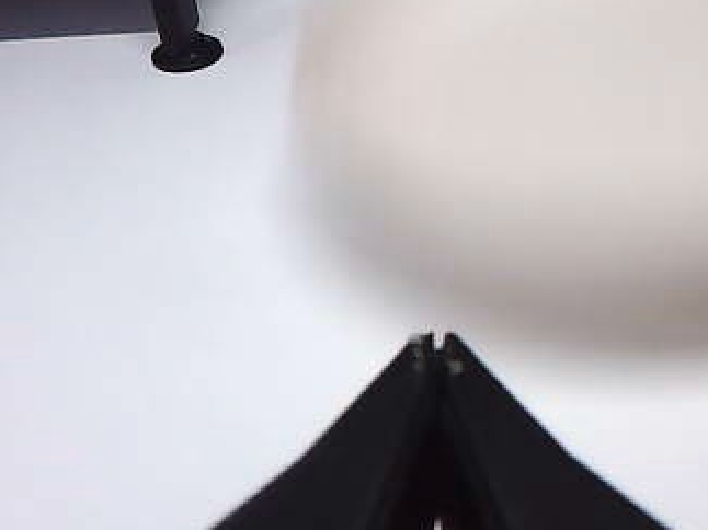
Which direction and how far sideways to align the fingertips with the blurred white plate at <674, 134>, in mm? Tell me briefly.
81 millimeters right, more or less.
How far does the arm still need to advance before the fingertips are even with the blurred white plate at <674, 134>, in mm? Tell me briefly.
Close to 206 millimeters.
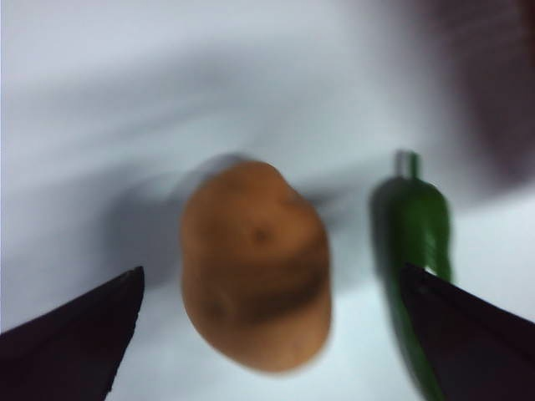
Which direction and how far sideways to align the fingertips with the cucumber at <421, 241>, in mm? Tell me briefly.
75 millimeters right, more or less.
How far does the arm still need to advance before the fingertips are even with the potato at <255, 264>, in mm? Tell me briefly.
Close to 19 millimeters.
